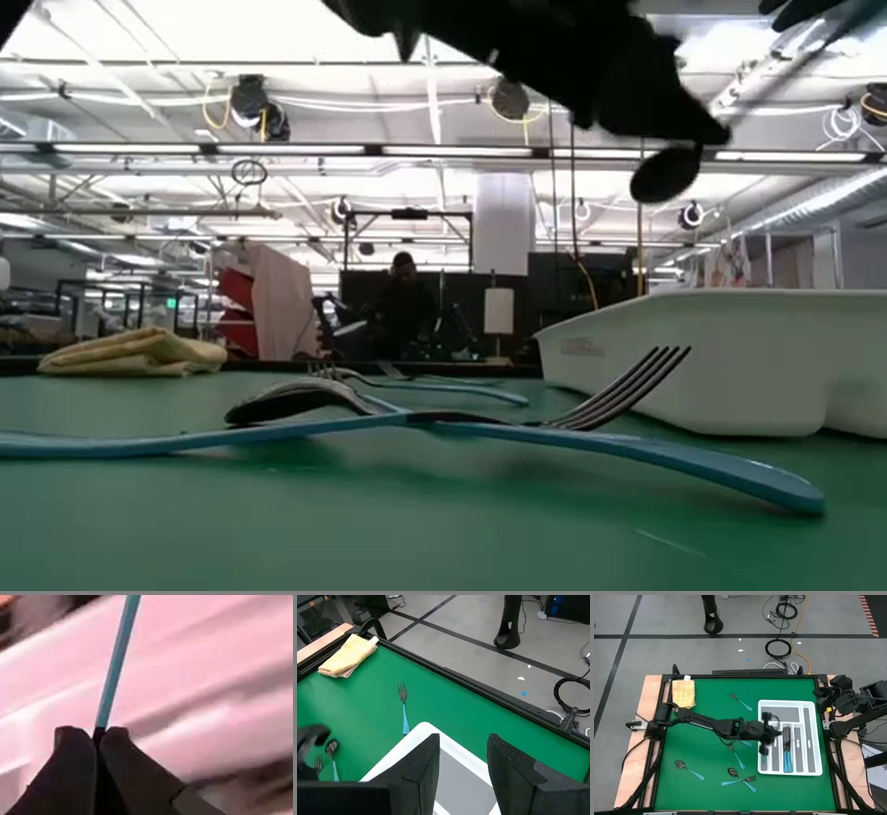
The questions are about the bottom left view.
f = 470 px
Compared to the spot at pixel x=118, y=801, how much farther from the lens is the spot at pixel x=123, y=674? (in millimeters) Roughly 221 mm.
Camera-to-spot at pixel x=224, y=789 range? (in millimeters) Roughly 268 mm.
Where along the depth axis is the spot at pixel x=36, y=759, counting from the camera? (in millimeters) Roughly 337 mm.
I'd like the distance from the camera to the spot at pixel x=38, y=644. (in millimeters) Roughly 340 mm.
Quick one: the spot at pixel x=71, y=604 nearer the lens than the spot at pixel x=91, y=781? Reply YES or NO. NO.
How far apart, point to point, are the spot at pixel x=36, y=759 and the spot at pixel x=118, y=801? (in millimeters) Roughly 269 mm.
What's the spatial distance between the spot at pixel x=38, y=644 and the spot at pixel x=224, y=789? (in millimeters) Roughly 168 mm.
